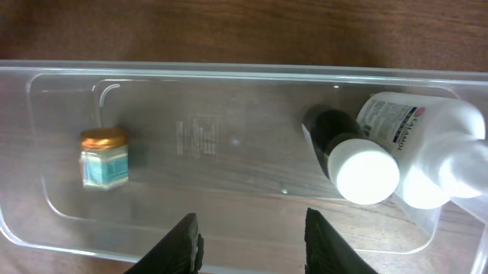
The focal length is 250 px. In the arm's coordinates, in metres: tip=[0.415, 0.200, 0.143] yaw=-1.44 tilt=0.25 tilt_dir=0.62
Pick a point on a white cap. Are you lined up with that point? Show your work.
White cap: at (361, 164)
Spot straight below the gripper: (261, 139)
Offset right in the picture: about 0.054 m
Offset up in the picture: about 0.015 m (measured parallel to the ground, though from here the point appears below the landing spot)
Picture right, in the arm's axes = (cos(yaw), sin(yaw)) = (cos(-1.44), sin(-1.44)) = (0.130, -0.991)
Picture up, in the arm's axes = (-sin(yaw), cos(yaw)) = (0.991, 0.130)
Move = offset right * picture right + offset up * picture up = 0.054 * (0.130, -0.991) + 0.015 * (0.991, 0.130) = (0.022, -0.052) m
Goal = tip + move = (0.415, 0.200) + (0.022, -0.052) = (0.437, 0.148) m
Distance to move = sqrt(0.022^2 + (-0.052)^2) = 0.056 m
Lined up (within 0.02 m)? 0.056 >= 0.02, so no
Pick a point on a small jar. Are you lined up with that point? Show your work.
Small jar: at (104, 163)
Spot straight below the gripper: (261, 139)
Offset right in the picture: about -0.138 m
Offset up in the picture: about -0.017 m
Picture right, in the arm's axes = (cos(yaw), sin(yaw)) = (cos(-1.44), sin(-1.44)) = (0.130, -0.991)
Picture up, in the arm's axes = (-sin(yaw), cos(yaw)) = (0.991, 0.130)
Move = offset right * picture right + offset up * picture up = -0.138 * (0.130, -0.991) + (-0.017) * (0.991, 0.130) = (-0.035, 0.135) m
Goal = tip + move = (0.415, 0.200) + (-0.035, 0.135) = (0.380, 0.335) m
Distance to move = sqrt((-0.035)^2 + 0.135^2) = 0.139 m
Lined up (within 0.02 m)? 0.139 >= 0.02, so no
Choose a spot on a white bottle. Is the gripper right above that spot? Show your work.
White bottle: at (428, 128)
Spot straight below the gripper: (261, 139)
Offset right in the picture: about 0.094 m
Offset up in the picture: about 0.031 m
Picture right, in the arm's axes = (cos(yaw), sin(yaw)) = (cos(-1.44), sin(-1.44)) = (0.130, -0.991)
Picture up, in the arm's axes = (-sin(yaw), cos(yaw)) = (0.991, 0.130)
Move = offset right * picture right + offset up * picture up = 0.094 * (0.130, -0.991) + 0.031 * (0.991, 0.130) = (0.043, -0.089) m
Goal = tip + move = (0.415, 0.200) + (0.043, -0.089) = (0.458, 0.111) m
Distance to move = sqrt(0.043^2 + (-0.089)^2) = 0.099 m
Lined up (within 0.02 m)? 0.099 >= 0.02, so no
